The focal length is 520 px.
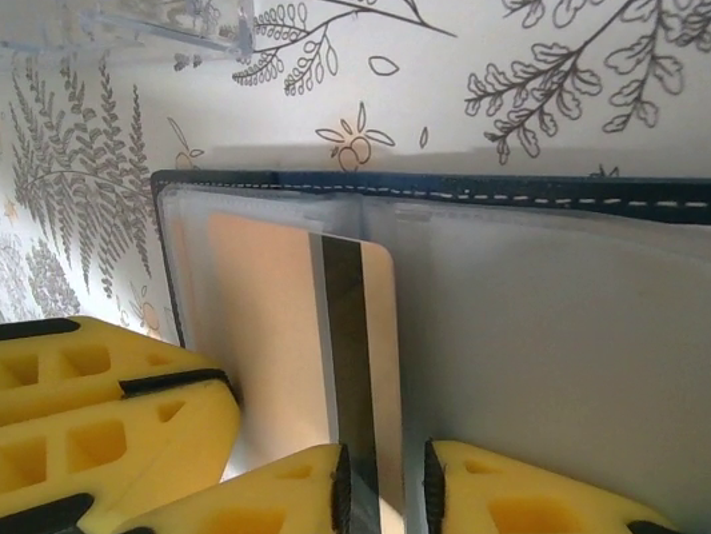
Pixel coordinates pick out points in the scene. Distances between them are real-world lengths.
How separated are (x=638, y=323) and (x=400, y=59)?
5.5 cm

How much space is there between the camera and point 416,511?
0.340 ft

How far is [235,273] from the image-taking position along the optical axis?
0.130 metres

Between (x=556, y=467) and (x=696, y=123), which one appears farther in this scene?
(x=556, y=467)

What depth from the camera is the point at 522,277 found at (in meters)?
0.080

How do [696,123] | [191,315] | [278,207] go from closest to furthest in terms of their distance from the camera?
[696,123] → [278,207] → [191,315]

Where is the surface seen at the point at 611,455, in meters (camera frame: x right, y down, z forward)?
(0.039, 0.029, 0.076)

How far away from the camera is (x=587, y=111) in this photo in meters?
0.067

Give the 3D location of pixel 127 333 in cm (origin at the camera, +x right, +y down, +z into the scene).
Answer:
(-5.4, 1.6, 12.6)

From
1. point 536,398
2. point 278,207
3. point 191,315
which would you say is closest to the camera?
point 536,398

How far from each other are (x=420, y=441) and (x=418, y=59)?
70 millimetres

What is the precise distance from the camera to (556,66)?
0.224 ft

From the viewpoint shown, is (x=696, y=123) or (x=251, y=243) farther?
(x=251, y=243)

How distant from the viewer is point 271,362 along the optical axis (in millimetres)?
126

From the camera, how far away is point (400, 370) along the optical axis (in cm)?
10.1

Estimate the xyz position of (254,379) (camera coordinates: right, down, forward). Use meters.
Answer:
(-0.026, 0.029, 0.135)

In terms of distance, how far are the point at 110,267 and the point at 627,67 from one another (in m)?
0.190

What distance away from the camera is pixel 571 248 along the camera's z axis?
0.240ft

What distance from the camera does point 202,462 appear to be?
0.111 m

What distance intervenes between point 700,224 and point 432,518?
0.063 meters

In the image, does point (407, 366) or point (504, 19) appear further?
point (407, 366)

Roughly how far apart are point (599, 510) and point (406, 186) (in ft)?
0.188
